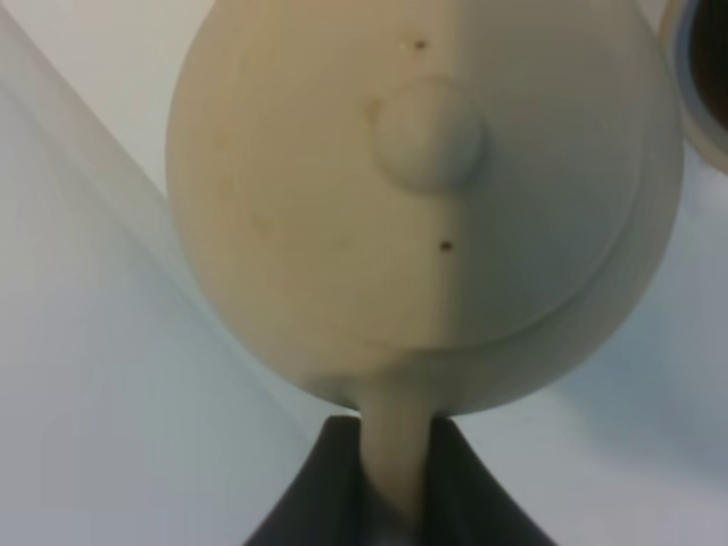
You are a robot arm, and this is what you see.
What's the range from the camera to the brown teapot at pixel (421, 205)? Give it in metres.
0.095 metres
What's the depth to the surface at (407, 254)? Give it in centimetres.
9.5 centimetres
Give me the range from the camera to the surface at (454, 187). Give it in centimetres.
9.4 centimetres
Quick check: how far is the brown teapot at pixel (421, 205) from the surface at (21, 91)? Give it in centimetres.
29.5 centimetres
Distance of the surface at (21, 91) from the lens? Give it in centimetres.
32.6 centimetres
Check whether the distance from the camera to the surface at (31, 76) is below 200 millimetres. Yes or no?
No
